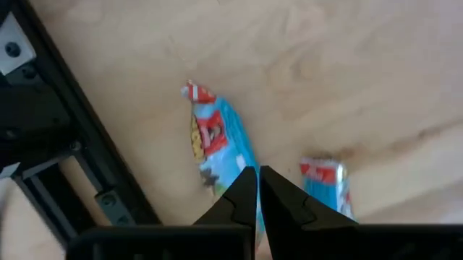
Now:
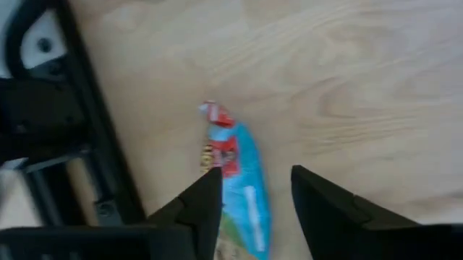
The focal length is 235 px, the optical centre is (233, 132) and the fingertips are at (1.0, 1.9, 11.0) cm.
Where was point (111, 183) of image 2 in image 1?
[108, 175]
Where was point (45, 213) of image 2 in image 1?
[49, 214]
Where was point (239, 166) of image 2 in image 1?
[226, 139]
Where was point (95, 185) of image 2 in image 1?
[93, 179]
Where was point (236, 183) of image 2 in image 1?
[225, 155]
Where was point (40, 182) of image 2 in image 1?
[39, 185]
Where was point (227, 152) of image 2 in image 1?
[213, 127]
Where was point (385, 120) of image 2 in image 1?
[353, 76]
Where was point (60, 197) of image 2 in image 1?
[61, 196]
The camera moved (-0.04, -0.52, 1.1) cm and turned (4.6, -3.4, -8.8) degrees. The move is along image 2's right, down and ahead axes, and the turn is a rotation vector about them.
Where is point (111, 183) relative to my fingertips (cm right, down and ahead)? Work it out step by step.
In image 1: (108, 175)
Lens distortion: small
Without the rotation = (108, 175) rotated by (-4.6, 3.4, 8.8) degrees = (117, 175)
Parallax in y = 175 - 183 = -8 px, too small to triangulate
Depth ≈ 18.6 cm
Right of the camera = (x - centre x) * depth / focal length = (111 - 233) * 18.6 / 235 = -9.7 cm
Down from the camera = (y - centre y) * depth / focal length = (183 - 132) * 18.6 / 235 = 4.0 cm
Offset = (right, down, depth) - fingertips = (-9.7, 4.0, 18.6) - (1.0, 1.9, 11.0) = (-10.7, 2.1, 7.6) cm
Between the fingers? no
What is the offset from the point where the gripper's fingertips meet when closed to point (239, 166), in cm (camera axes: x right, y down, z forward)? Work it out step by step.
In image 1: (226, 139)
Lens distortion: small
Without the rotation = (226, 139) rotated by (-4.6, 3.4, 8.8) degrees = (237, 158)
Parallax in y = 158 - 166 = -8 px, too small to triangulate
Depth ≈ 17.3 cm
Right of the camera = (x - centre x) * depth / focal length = (239 - 233) * 17.3 / 235 = 0.4 cm
Down from the camera = (y - centre y) * depth / focal length = (166 - 132) * 17.3 / 235 = 2.5 cm
Offset = (right, down, depth) - fingertips = (0.4, 2.5, 17.3) - (1.0, 1.9, 11.0) = (-0.6, 0.6, 6.3) cm
Between the fingers? no
